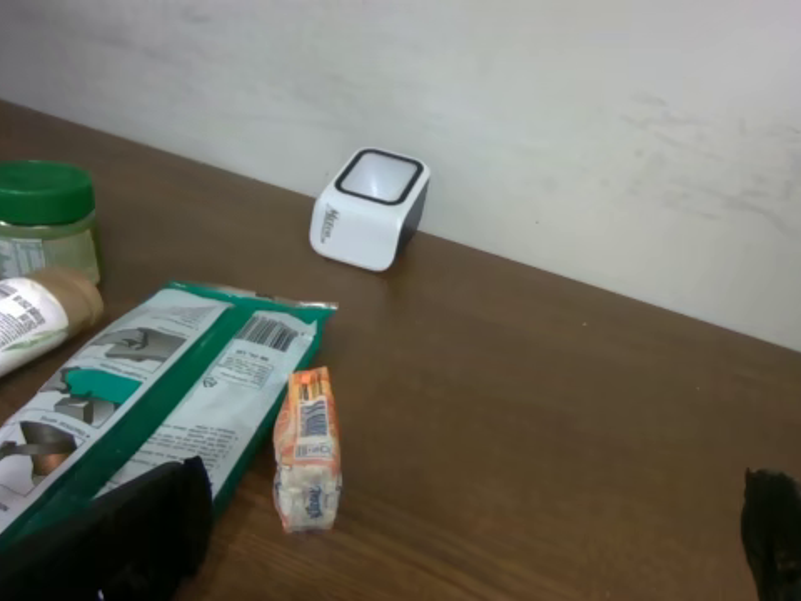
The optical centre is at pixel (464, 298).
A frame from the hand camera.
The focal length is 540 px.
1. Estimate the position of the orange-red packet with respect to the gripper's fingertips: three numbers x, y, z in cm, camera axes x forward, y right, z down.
(16.6, -7.5, 5.8)
